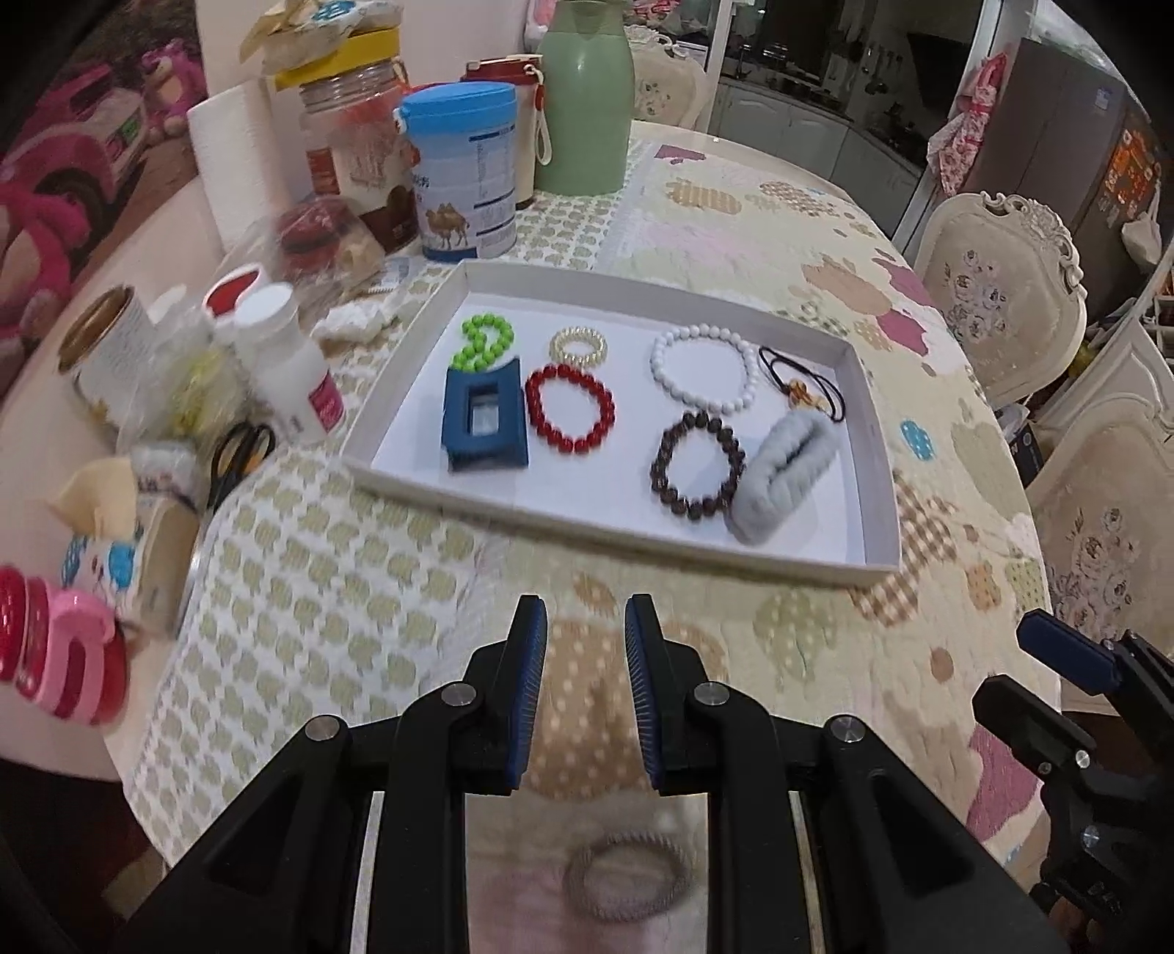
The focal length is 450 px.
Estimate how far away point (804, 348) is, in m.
0.34
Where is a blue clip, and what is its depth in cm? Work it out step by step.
Pixel: (470, 409)
Edges: (443, 419), (524, 412)
Apparent span = √((524 - 443)² + (419 - 412)²) = 81 px
True span ≈ 4.8 cm
Depth = focal length × true span / apparent span = 450 × 4.8 / 81 = 26.7 cm
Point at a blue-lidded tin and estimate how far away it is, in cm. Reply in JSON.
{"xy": [458, 127], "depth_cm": 26.3}
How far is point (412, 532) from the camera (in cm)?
24.6
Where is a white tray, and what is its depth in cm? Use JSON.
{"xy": [845, 534], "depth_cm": 26.4}
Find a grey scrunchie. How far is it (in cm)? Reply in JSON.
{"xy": [800, 445], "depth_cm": 24.3}
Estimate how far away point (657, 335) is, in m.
0.34
